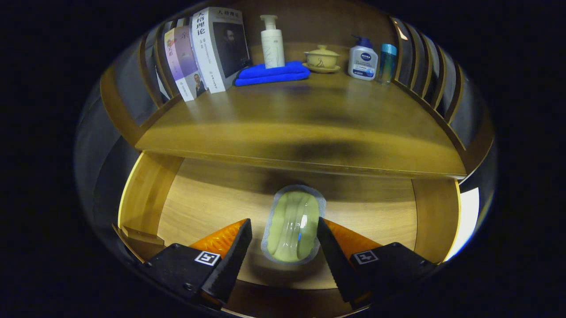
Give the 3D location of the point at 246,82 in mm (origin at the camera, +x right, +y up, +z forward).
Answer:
(-70, 167, 208)

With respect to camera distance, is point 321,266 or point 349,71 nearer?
point 321,266

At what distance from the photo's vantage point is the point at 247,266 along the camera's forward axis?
0.497 feet

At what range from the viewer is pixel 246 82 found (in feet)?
0.685

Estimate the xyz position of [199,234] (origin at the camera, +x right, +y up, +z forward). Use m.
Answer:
(-0.143, -0.131, 0.180)

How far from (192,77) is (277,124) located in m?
0.227

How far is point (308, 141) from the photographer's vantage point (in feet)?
0.407

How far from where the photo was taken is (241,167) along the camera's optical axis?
0.247 m

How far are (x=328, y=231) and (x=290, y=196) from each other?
0.086m

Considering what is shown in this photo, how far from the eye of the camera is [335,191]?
208 millimetres

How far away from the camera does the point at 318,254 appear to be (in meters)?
0.155

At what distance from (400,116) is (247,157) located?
208 mm

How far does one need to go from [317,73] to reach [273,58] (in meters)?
0.100

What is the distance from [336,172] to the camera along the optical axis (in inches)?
4.35

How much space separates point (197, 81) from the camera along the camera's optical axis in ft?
0.654

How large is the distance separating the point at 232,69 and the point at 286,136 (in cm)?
22.8

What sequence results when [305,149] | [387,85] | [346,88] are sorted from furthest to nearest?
[387,85]
[346,88]
[305,149]

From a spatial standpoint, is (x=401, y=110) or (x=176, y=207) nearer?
(x=401, y=110)

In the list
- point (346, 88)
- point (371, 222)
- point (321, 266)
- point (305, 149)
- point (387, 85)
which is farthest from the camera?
point (387, 85)

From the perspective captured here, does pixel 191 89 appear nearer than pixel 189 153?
No

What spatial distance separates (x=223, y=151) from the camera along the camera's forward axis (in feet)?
0.412

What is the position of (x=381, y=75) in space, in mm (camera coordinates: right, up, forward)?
(213, 230, 206)

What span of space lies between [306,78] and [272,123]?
16.5cm
